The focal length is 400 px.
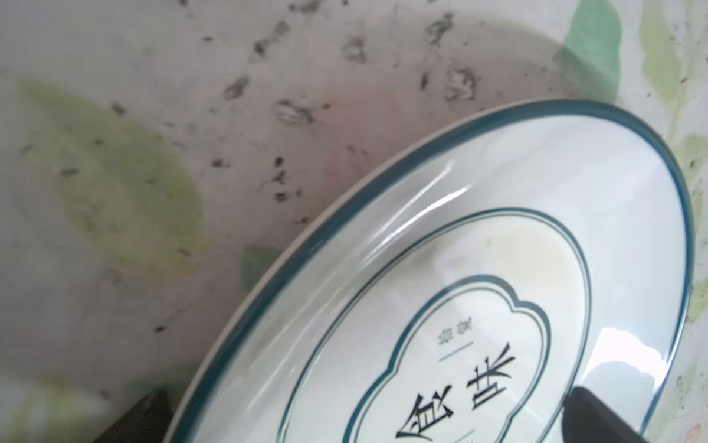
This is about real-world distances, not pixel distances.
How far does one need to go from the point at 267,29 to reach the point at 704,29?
0.565 feet

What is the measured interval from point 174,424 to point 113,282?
3.2 cm

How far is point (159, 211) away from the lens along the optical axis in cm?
8.5

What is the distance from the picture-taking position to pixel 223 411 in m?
0.093

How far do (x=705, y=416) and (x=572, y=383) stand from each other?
22.9cm

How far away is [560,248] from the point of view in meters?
0.135

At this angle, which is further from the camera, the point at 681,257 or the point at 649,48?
the point at 681,257

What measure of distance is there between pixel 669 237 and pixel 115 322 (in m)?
0.194

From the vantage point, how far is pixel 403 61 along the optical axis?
9.7 centimetres

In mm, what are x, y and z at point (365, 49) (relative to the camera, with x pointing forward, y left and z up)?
(91, -3, 38)

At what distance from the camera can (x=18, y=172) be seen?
0.073 m

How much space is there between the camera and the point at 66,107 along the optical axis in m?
0.073

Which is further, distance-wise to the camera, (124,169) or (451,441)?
(451,441)

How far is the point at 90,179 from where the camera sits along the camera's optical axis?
0.078 meters

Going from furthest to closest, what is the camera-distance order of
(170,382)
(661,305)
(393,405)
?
(661,305)
(393,405)
(170,382)

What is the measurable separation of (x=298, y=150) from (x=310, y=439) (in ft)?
0.245

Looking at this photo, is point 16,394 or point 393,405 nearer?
point 16,394

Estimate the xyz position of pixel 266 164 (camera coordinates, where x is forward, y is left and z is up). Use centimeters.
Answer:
(9.1, 2.0, 1.3)

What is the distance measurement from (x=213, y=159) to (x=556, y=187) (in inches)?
3.88

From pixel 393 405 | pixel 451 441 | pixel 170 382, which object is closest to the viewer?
pixel 170 382

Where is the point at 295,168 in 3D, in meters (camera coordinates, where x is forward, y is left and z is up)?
(0.095, 0.014, 0.012)

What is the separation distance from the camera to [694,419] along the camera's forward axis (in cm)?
29.0

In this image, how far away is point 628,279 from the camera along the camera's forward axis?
16.0 cm
